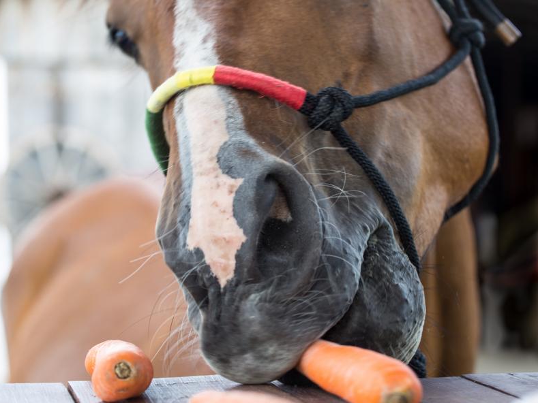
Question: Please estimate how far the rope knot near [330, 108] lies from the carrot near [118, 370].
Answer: 25 centimetres

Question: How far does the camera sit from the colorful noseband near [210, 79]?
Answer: 78 centimetres

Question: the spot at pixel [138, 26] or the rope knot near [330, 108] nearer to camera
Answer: the rope knot near [330, 108]

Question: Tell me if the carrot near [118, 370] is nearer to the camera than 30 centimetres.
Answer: no

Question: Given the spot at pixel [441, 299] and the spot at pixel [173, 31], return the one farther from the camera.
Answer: the spot at pixel [441, 299]

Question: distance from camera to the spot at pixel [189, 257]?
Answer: 71 centimetres

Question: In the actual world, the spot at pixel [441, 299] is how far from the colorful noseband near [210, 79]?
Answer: 48 centimetres

